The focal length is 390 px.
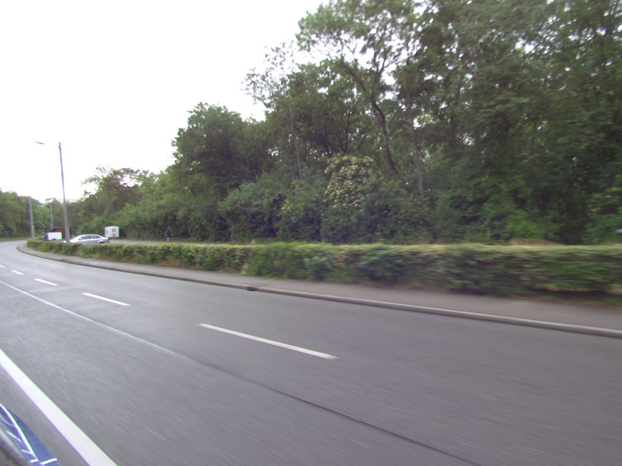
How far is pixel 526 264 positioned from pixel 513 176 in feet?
51.6

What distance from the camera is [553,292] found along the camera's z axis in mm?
7249

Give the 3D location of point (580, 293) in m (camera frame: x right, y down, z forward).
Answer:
(4.89, 1.07, 6.93)

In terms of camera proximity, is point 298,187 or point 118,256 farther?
point 298,187

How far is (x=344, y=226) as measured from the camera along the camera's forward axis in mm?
26399

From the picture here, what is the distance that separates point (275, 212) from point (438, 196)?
12948 millimetres

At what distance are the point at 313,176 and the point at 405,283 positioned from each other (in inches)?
980

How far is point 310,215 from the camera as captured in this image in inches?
1109

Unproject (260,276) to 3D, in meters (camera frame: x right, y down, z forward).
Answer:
(-1.64, 1.39, 12.96)

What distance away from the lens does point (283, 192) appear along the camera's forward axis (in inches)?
1327

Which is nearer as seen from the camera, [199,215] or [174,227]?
[199,215]

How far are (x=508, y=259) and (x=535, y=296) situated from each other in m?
0.82

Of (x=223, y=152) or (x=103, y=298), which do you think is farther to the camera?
(x=223, y=152)

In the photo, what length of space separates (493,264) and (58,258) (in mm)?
31110

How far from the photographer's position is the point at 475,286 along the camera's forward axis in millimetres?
7981

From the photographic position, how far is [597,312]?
20.6ft

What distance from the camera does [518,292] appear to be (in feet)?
24.8

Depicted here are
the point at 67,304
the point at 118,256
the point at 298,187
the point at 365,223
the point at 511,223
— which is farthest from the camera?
the point at 298,187

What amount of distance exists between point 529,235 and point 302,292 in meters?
14.8

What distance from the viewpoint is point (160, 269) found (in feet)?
56.9

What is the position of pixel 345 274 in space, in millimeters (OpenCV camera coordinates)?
(925, 1080, 10478)

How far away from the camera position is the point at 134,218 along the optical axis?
71.7 meters

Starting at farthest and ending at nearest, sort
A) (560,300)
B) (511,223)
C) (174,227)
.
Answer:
(174,227), (511,223), (560,300)
